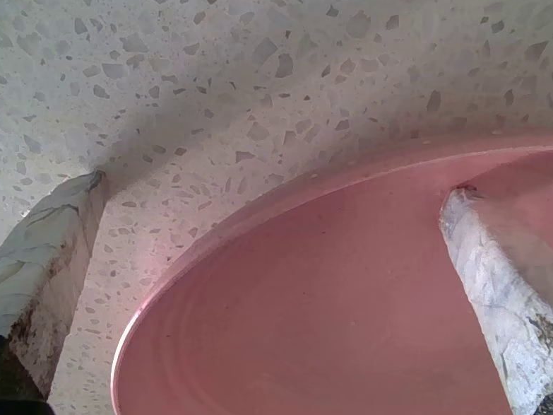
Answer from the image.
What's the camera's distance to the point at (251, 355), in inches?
6.8 in.
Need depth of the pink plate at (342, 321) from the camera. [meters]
0.167 m.
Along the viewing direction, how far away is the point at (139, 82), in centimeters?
12.1 cm.
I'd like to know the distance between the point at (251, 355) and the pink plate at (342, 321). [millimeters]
37 mm.
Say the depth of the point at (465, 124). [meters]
0.134 m.
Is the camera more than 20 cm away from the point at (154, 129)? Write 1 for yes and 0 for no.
0
